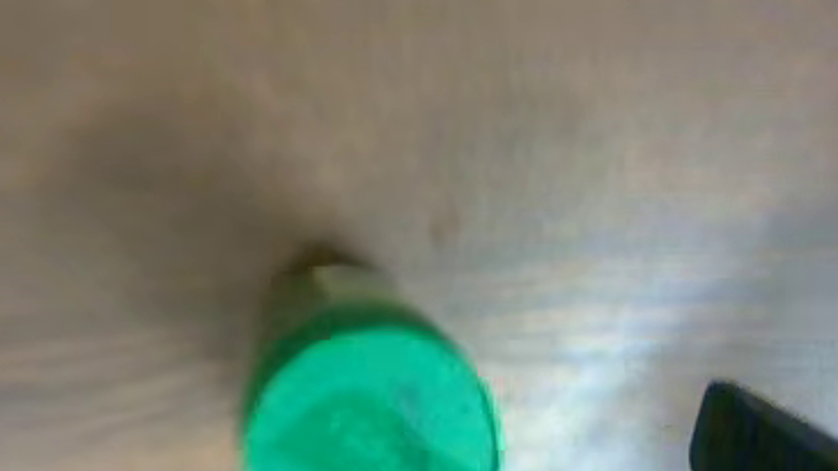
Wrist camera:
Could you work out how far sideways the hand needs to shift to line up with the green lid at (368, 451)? About 1.0 centimeters right, I think.
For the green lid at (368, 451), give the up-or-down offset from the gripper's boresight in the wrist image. Offset is 7.3 centimeters down.
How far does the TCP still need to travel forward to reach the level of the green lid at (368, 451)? Around 6.5 centimeters forward.
